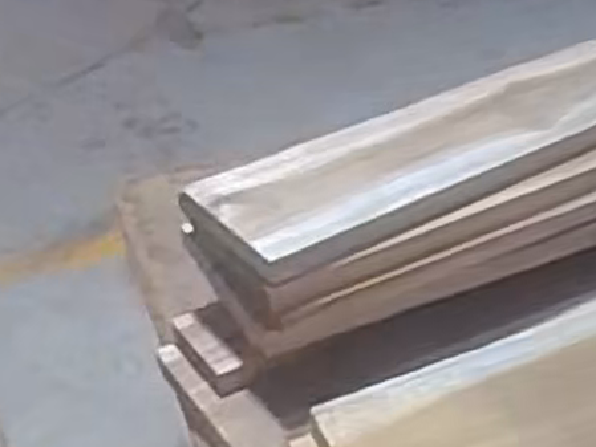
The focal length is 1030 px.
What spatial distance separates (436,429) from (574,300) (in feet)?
0.81

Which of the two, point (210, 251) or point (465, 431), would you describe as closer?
point (465, 431)

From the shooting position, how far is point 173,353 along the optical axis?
0.97m

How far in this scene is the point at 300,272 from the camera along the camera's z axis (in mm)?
846

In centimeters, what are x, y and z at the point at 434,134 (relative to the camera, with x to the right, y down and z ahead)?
(13.2, -8.6, 98.9)

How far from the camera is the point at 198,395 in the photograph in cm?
92.9

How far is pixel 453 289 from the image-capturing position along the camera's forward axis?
92.1 cm

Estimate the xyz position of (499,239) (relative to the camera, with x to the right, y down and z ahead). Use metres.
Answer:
(0.183, 0.015, 0.925)

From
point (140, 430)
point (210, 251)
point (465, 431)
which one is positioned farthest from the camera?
point (140, 430)

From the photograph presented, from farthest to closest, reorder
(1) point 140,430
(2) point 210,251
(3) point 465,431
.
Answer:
(1) point 140,430 → (2) point 210,251 → (3) point 465,431

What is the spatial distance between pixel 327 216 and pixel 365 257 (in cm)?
4.7

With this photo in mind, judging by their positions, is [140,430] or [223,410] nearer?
[223,410]

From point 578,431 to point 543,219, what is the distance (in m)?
0.23

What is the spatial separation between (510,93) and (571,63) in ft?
0.37

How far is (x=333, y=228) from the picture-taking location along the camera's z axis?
0.86 m

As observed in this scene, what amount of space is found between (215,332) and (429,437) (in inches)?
10.71

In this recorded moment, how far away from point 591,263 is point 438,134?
0.629ft

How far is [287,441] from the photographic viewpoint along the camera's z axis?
0.83 metres

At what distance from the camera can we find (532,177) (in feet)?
3.06

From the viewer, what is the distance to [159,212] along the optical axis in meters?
1.21

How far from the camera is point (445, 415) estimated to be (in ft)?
2.58

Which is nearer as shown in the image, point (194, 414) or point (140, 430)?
point (194, 414)

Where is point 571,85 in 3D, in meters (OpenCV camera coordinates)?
(0.285, -0.144, 1.049)
